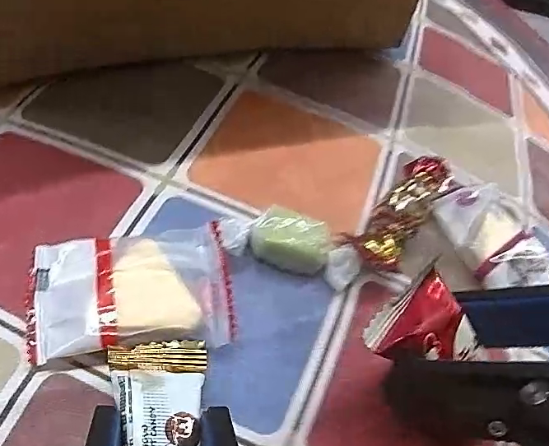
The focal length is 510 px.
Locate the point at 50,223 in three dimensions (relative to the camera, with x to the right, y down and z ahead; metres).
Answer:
(-0.075, -0.001, 0.159)

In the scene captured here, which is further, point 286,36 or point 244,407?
point 286,36

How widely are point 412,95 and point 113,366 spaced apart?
0.690 feet

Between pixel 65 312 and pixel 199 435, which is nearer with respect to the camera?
pixel 199 435

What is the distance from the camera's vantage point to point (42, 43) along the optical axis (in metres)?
0.181

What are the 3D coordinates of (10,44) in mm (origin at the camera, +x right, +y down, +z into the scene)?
(-100, -75, 173)

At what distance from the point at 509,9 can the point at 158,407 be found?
44.5cm

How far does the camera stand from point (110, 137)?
0.190 m

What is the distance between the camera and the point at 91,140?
0.187 m

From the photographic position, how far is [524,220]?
22.5 centimetres

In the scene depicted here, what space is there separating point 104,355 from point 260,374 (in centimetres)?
4.6

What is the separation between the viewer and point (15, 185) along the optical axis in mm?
165

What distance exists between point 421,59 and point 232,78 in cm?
13.0

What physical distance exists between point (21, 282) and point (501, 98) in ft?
0.945

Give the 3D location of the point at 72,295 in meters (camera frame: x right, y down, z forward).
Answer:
(-0.059, 0.021, 0.139)

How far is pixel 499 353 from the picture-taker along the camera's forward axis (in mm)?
170

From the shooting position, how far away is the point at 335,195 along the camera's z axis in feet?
0.653

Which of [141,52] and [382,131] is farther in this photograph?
[382,131]

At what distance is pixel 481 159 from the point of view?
0.244 metres

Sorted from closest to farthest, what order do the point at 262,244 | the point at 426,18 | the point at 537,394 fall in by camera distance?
the point at 537,394 → the point at 262,244 → the point at 426,18

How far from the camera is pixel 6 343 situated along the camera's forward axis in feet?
0.427

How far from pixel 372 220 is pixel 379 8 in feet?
0.422

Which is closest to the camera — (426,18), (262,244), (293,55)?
(262,244)
